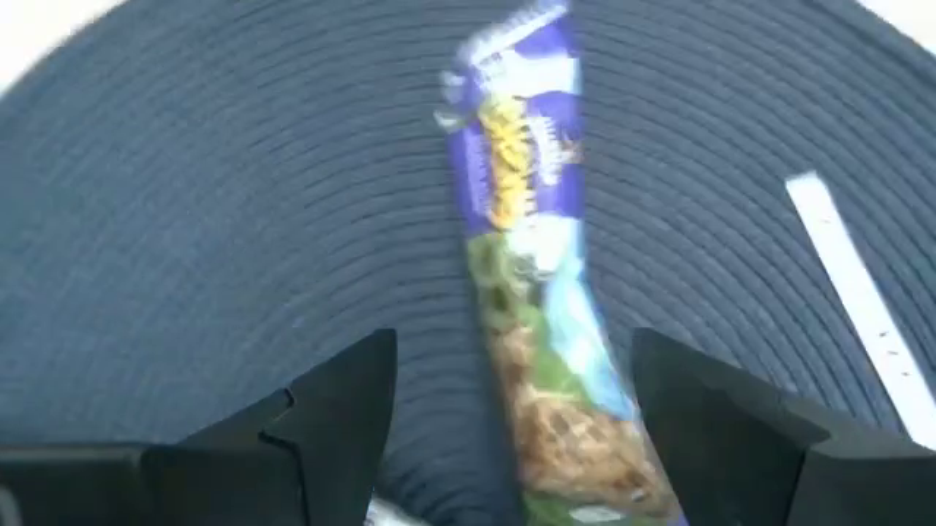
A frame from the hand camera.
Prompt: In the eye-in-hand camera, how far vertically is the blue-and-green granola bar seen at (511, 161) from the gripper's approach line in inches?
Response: 1.5 up

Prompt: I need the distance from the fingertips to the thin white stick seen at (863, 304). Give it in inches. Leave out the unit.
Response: 3.9

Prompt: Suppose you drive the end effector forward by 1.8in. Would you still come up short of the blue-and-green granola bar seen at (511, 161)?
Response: no

